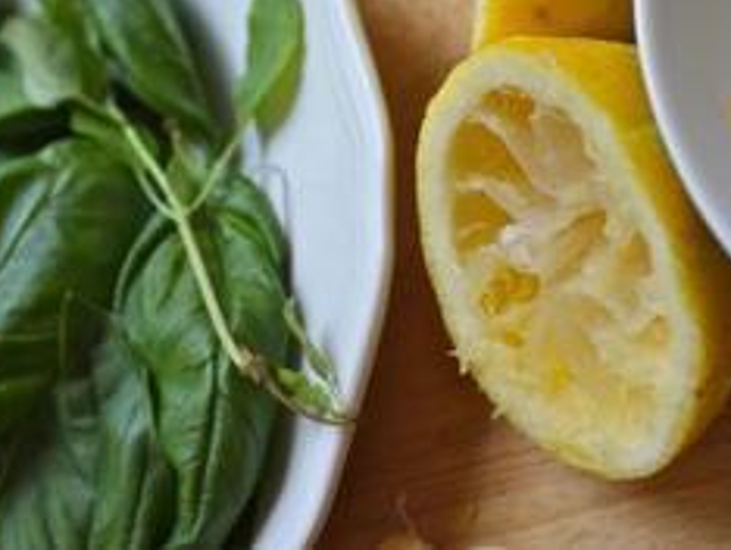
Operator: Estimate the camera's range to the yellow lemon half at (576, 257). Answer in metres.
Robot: around 0.314m
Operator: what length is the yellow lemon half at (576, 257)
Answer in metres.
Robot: around 0.061m
